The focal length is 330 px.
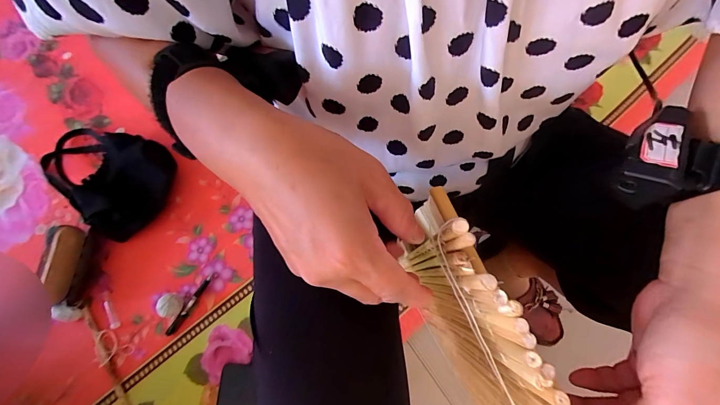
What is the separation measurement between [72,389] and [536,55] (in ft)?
2.909

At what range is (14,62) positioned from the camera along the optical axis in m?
0.801

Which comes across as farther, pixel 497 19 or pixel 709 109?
pixel 709 109

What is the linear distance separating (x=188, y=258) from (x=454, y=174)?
0.587 meters

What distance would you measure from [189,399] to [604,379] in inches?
25.66

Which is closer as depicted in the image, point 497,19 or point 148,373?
point 497,19

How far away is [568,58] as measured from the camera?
214 mm

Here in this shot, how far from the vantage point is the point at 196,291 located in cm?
65.1

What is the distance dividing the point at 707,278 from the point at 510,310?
10.8 centimetres

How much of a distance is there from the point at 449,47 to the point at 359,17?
0.185 feet

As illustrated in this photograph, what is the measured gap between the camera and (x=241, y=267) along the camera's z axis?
2.185ft

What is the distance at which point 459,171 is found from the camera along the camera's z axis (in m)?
0.320

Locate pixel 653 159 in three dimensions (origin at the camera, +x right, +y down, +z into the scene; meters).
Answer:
(0.183, -0.027, 0.202)

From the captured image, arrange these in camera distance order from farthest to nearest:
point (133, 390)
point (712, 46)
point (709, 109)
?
point (133, 390)
point (712, 46)
point (709, 109)

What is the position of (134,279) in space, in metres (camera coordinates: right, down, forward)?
(-0.444, 0.152, 0.652)

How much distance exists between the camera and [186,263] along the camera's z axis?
0.674 m

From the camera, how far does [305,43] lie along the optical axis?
199 millimetres

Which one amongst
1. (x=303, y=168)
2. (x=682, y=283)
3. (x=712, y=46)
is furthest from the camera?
(x=712, y=46)

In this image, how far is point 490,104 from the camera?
0.226 m

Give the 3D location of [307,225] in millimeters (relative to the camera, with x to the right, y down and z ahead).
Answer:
(-26, 12, 163)

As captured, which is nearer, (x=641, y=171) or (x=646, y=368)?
(x=646, y=368)

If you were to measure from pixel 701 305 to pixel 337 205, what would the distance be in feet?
0.630

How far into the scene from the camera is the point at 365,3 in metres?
0.176
